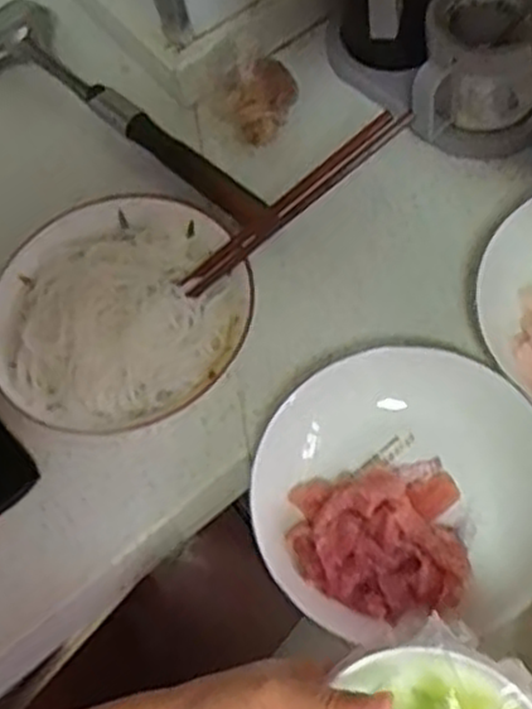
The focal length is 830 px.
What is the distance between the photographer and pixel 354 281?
594 mm

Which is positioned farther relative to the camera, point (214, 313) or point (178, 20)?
point (178, 20)

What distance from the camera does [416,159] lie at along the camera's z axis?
0.63 meters

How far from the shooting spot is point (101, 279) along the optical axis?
0.56 metres

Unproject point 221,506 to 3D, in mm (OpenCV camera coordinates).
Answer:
(-31, 106, 573)

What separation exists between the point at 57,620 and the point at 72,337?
0.18 m

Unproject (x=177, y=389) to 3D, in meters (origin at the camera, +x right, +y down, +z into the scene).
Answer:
(-0.055, 0.022, 0.519)

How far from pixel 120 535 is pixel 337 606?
154 mm

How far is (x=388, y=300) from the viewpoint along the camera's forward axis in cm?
58.6

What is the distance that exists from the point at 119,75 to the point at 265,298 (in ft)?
0.98

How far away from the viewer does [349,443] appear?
52.4 centimetres

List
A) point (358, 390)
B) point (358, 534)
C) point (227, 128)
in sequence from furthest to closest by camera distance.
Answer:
point (227, 128) > point (358, 390) > point (358, 534)

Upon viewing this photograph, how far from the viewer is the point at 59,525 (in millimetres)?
547

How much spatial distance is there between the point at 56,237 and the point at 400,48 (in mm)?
340

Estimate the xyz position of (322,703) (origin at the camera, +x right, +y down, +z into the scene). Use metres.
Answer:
(0.021, 0.133, 0.310)

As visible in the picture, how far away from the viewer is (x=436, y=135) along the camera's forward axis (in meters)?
0.61

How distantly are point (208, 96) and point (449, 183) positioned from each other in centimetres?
20.9

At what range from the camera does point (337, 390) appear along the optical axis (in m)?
0.52

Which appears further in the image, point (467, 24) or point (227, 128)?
point (227, 128)

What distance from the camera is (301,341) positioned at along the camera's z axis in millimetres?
572

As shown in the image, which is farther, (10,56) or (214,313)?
(10,56)

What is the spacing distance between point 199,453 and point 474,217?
0.854 feet

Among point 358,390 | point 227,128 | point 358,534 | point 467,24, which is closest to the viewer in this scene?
point 358,534
